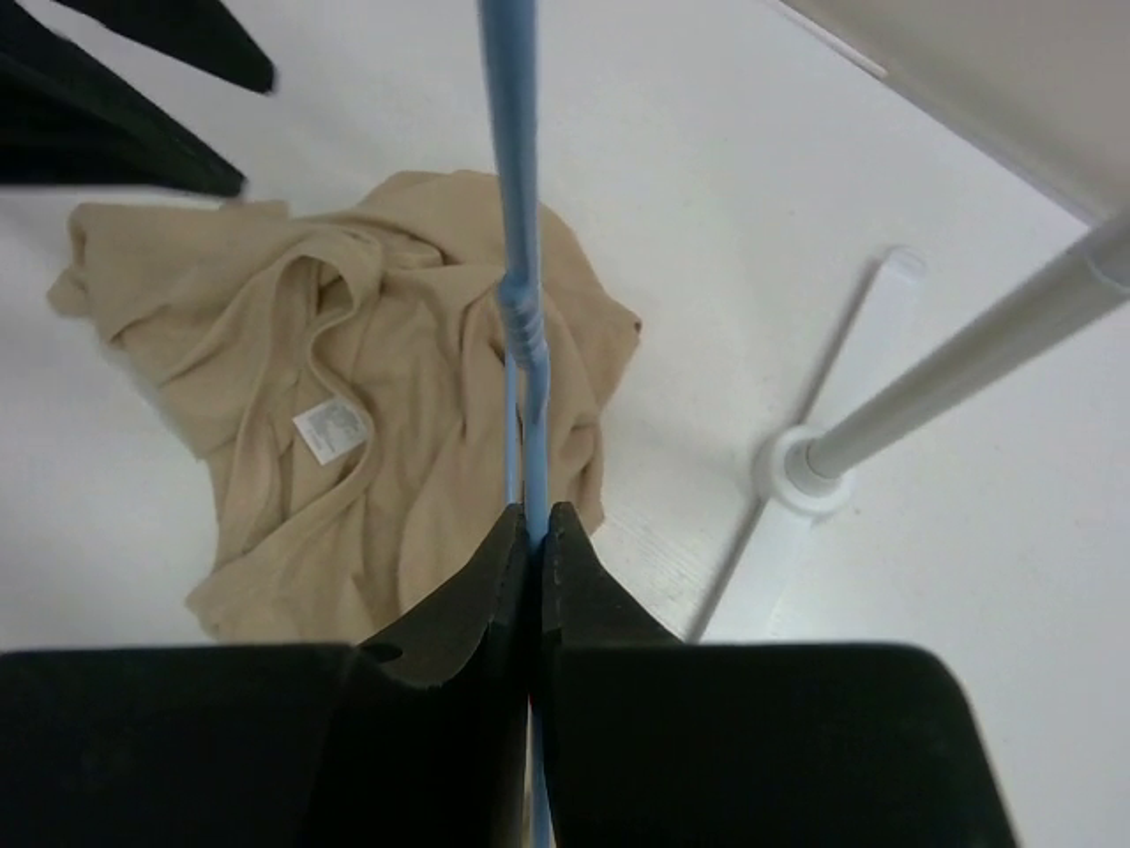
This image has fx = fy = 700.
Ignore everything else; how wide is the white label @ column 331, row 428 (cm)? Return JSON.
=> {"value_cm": 3.2}
